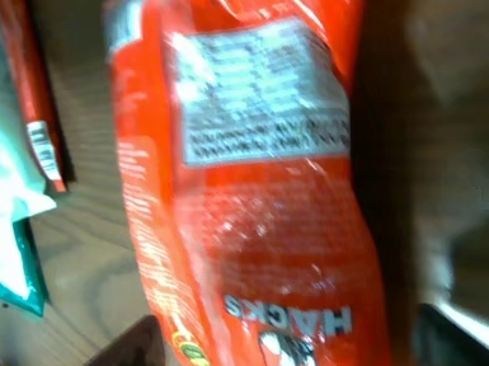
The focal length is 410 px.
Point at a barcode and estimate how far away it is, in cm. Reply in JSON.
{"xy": [37, 127], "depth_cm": 22.4}
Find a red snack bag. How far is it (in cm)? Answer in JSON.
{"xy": [233, 37], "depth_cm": 8.8}
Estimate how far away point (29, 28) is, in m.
0.220
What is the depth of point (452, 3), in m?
0.088
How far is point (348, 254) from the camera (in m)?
0.086
